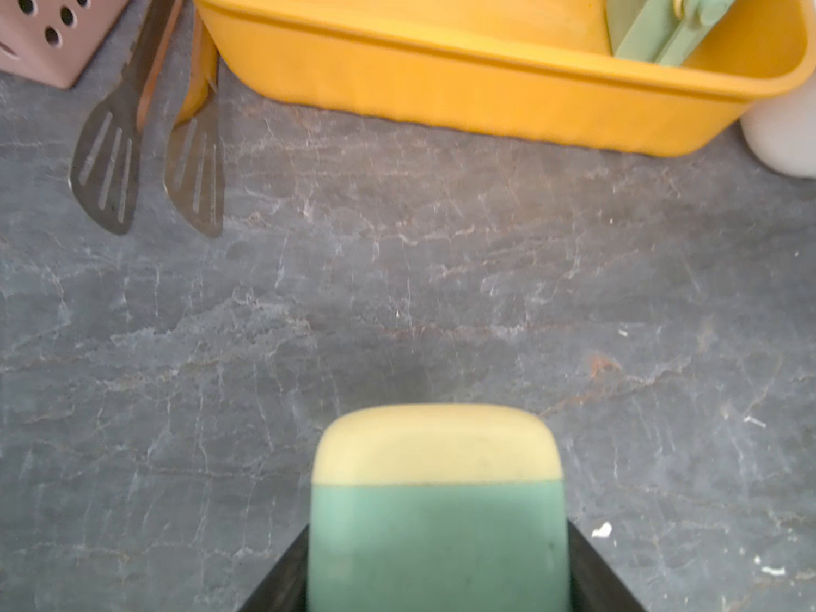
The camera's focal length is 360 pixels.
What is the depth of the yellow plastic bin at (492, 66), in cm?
19.5
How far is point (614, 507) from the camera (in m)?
0.196
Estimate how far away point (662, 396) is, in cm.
21.5
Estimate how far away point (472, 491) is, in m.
0.074
